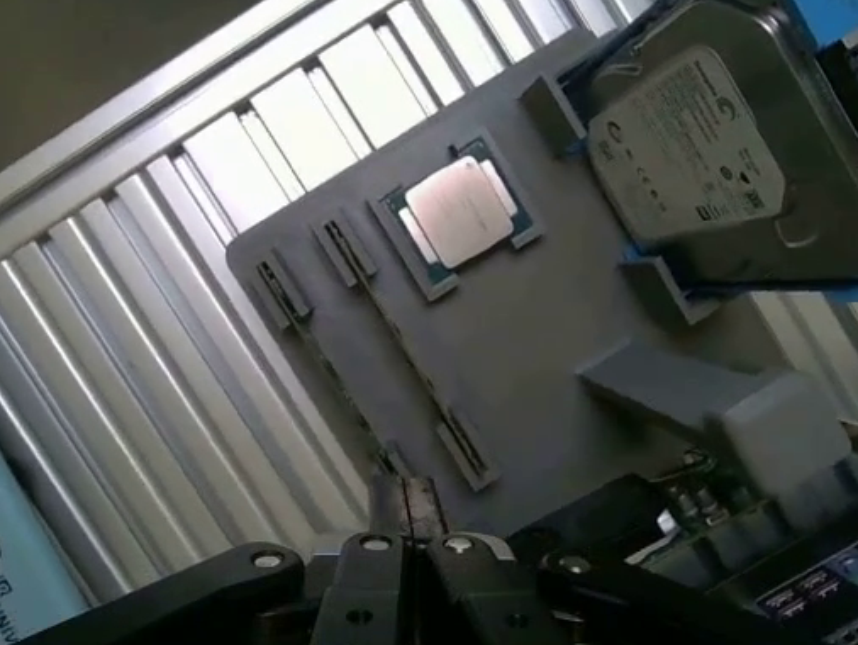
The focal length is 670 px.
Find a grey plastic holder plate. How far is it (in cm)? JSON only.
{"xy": [499, 335], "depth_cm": 32.5}
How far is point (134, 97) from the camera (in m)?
0.33
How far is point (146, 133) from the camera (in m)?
0.33
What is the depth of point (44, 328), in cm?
33.9
